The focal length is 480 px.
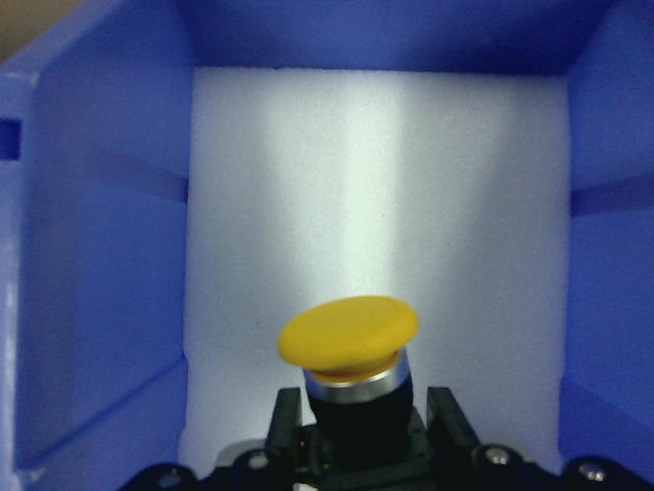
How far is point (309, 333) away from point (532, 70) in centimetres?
16.4

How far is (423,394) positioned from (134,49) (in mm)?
181

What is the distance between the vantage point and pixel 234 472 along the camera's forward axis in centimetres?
10.8

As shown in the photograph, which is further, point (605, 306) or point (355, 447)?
point (605, 306)

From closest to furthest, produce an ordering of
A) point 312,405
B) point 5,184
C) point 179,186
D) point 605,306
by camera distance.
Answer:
point 5,184 → point 312,405 → point 605,306 → point 179,186

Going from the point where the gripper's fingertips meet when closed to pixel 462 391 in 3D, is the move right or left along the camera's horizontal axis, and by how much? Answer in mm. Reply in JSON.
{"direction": "right", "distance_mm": 49}

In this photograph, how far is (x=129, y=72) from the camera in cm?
15.9

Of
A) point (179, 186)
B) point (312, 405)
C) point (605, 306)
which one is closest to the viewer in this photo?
point (312, 405)

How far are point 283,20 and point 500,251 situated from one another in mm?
137

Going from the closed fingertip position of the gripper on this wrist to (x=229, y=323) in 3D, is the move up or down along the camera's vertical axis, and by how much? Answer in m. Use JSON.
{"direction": "up", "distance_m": 0.022}

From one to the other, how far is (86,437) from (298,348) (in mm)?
70

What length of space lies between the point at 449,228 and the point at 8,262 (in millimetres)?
168

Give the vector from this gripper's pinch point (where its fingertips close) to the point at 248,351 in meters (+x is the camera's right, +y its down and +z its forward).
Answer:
(-0.049, -0.009, 0.059)

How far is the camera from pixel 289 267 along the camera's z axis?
0.719 feet

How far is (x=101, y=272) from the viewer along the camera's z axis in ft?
0.48

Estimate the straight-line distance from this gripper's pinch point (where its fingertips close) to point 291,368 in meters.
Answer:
0.07

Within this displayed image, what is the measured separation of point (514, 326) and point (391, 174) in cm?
8.8

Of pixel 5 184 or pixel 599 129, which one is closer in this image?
pixel 5 184

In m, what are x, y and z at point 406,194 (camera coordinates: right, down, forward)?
(0.035, -0.023, 0.218)

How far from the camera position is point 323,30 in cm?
20.1

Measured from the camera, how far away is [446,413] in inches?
5.39

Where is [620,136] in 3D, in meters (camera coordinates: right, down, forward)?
(0.110, -0.041, 0.178)

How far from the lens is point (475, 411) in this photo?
215 millimetres

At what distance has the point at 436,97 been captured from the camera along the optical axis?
8.59 inches

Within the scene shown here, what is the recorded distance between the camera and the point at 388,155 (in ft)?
0.72

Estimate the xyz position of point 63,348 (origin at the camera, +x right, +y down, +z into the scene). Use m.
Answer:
(-0.072, 0.028, 0.128)

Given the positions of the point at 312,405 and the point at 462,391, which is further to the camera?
the point at 462,391
